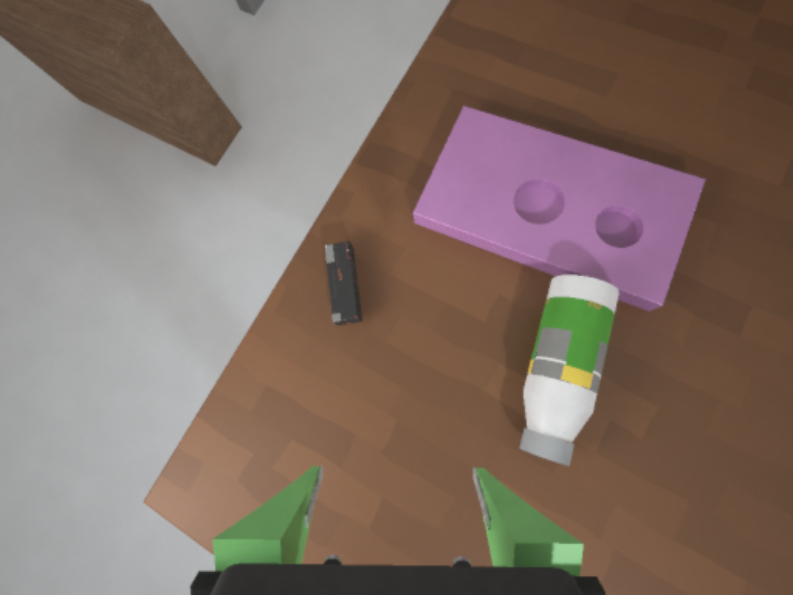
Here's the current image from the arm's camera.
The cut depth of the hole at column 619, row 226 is 1.0 cm.
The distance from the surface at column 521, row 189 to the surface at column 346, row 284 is 15.0 cm.
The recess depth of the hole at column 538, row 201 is 0.9 cm.
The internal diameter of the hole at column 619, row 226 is 3.2 cm.
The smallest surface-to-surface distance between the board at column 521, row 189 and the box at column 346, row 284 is 5.2 cm.
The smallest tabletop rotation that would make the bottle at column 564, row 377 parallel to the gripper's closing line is 73°.
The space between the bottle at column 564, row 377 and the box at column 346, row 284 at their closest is 12.1 cm.
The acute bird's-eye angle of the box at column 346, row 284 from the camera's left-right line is 82°.
